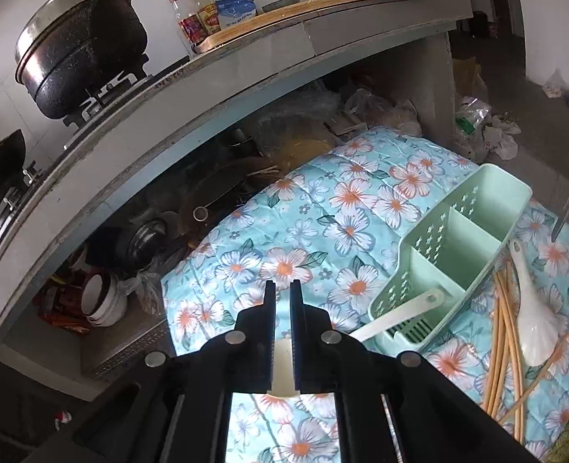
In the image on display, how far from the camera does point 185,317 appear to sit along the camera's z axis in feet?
1.23

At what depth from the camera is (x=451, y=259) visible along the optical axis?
221mm

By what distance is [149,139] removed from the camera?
26.6 cm

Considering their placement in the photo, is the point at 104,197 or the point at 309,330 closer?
the point at 309,330

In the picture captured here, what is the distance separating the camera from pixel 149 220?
674mm

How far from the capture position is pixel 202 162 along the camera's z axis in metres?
0.71

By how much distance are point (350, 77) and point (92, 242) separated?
1.11 metres

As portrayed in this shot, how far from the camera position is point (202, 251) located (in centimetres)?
42.1

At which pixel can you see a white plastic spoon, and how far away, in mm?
(390, 319), 166 mm

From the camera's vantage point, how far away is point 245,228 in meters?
0.40

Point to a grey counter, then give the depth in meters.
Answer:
[181, 97], 0.258 meters

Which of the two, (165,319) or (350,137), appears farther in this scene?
(350,137)

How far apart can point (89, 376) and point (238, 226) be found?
2.350ft

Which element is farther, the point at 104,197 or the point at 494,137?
the point at 494,137

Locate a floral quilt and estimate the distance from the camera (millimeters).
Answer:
[323, 227], 367 millimeters

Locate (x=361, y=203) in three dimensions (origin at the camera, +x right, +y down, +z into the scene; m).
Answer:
(0.114, -0.041, 0.364)

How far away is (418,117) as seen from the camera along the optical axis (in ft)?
2.09

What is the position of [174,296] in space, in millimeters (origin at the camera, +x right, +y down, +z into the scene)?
(-194, 116, 413)

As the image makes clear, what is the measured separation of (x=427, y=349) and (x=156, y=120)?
0.40 metres

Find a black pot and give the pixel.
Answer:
[81, 47]

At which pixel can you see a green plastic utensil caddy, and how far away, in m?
(465, 244), 0.197 m

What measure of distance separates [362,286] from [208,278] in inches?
9.04
